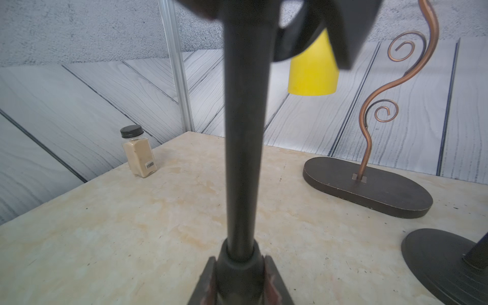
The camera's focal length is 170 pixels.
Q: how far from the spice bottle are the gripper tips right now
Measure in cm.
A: Looks like 36.1 centimetres.
